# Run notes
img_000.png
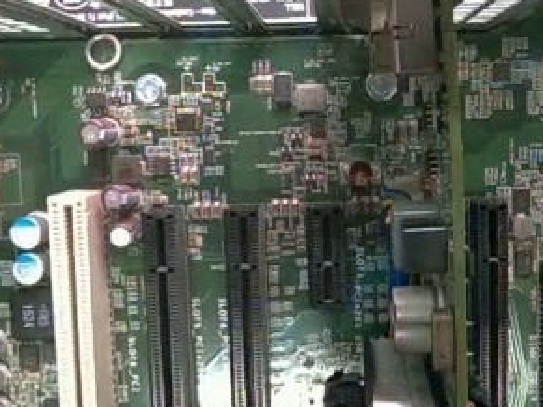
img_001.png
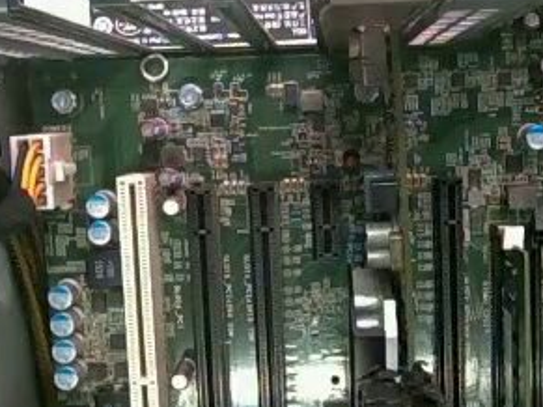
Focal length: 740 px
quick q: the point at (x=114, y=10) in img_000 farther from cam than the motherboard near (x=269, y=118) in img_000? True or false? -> False
